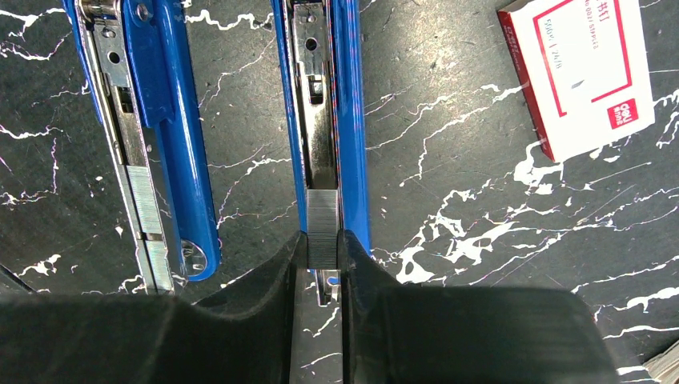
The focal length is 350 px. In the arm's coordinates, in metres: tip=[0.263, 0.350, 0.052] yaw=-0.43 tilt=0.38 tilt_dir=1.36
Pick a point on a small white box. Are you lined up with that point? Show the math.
Small white box: pixel (576, 44)
Spot straight below the gripper: (321, 236)
Offset right in the image ≈ 0.093 m
Offset up in the image ≈ 0.075 m
Image right, in the arm's axes = (cos(yaw), sin(yaw)) = (cos(-0.43), sin(-0.43)) = (0.909, -0.417)
Image up, in the arm's axes = (-sin(yaw), cos(yaw)) = (0.417, 0.909)
Move = offset right × image right + offset up × image up = 0.093 × (0.909, -0.417) + 0.075 × (0.417, 0.909) = (0.116, 0.029) m
New position = tip + move = (0.263, 0.350) + (0.116, 0.029) = (0.379, 0.379) m
Length of the move = √(0.116² + 0.029²) = 0.120 m
Lined up (within 0.02 m)? 0.120 ≥ 0.02, so no
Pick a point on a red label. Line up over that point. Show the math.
Red label: pixel (623, 114)
Spot straight below the gripper: (321, 236)
Offset right in the image ≈ 0.120 m
Offset up in the image ≈ 0.050 m
Image right, in the arm's axes = (cos(yaw), sin(yaw)) = (cos(-0.43), sin(-0.43)) = (0.909, -0.417)
Image up, in the arm's axes = (-sin(yaw), cos(yaw)) = (0.417, 0.909)
Move = offset right × image right + offset up × image up = 0.120 × (0.909, -0.417) + 0.050 × (0.417, 0.909) = (0.130, -0.005) m
New position = tip + move = (0.263, 0.350) + (0.130, -0.005) = (0.393, 0.345) m
Length of the move = √(0.130² + (-0.005)²) = 0.130 m
Lined up before moving (within 0.02 m)? 0.130 ≥ 0.02, so no
